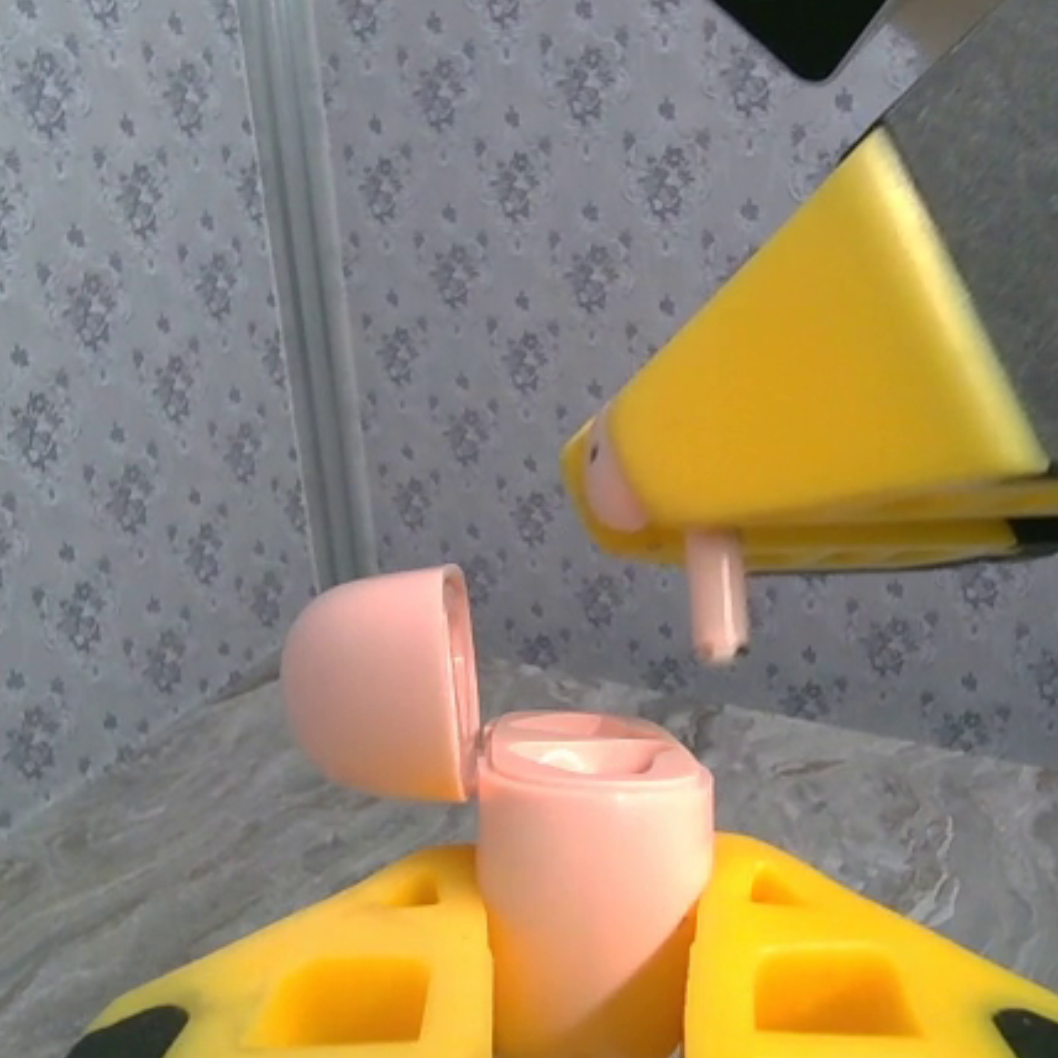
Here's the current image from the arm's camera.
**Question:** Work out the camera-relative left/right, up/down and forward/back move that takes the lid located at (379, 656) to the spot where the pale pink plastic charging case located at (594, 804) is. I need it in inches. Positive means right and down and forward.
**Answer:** 0.8, 0.4, -0.6

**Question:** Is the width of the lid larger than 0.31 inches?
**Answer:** Yes.

